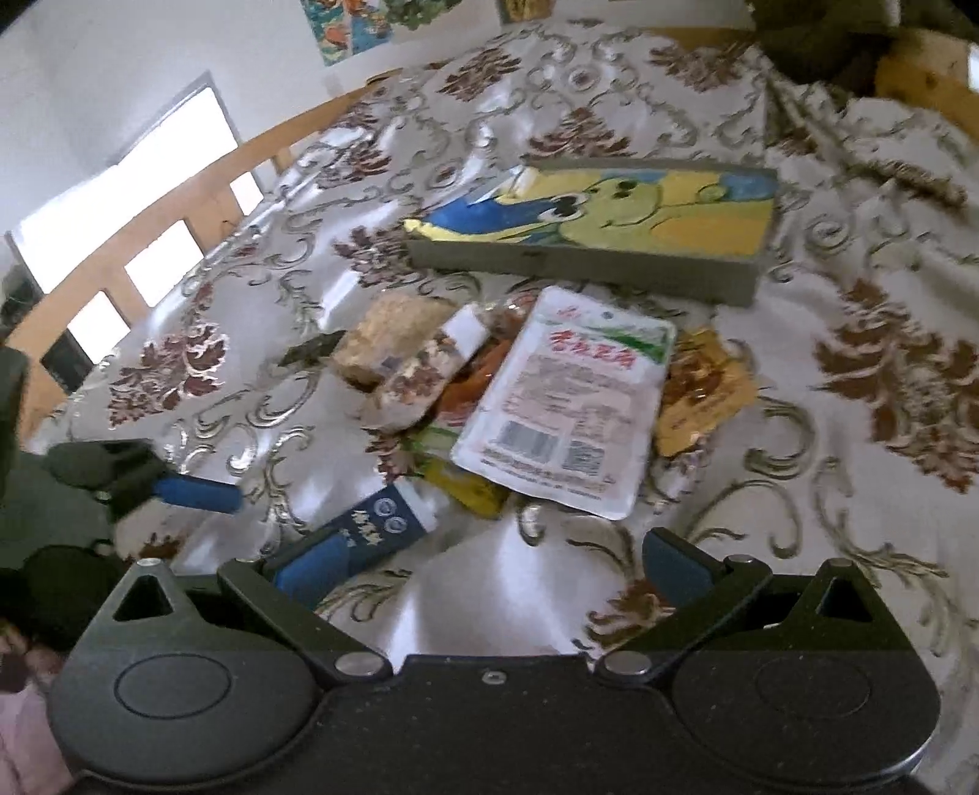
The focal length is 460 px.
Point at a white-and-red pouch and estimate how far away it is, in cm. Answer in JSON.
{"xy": [568, 403], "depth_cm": 26.5}
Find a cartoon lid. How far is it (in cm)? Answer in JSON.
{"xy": [605, 221], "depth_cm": 44.2}
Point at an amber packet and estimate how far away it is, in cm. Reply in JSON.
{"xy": [701, 391], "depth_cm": 24.0}
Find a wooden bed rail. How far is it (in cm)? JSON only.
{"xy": [153, 207], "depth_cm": 48.8}
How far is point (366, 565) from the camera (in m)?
0.242
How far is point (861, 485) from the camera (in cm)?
18.8
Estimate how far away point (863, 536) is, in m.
0.170
